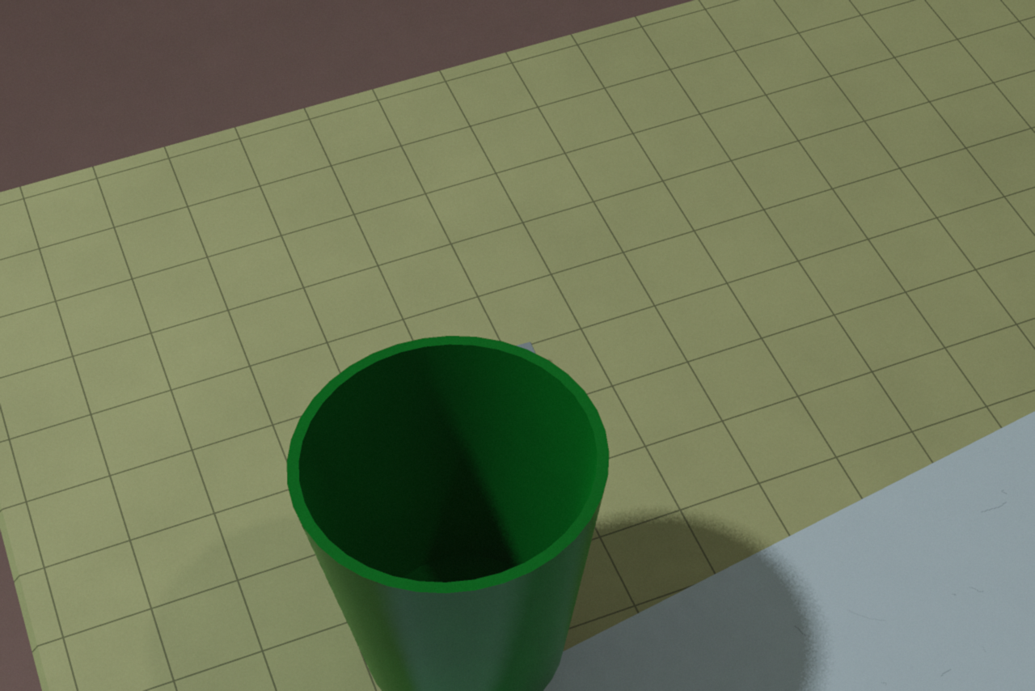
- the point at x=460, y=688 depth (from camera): 500 mm
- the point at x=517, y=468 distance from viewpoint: 524 mm
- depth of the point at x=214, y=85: 1817 mm
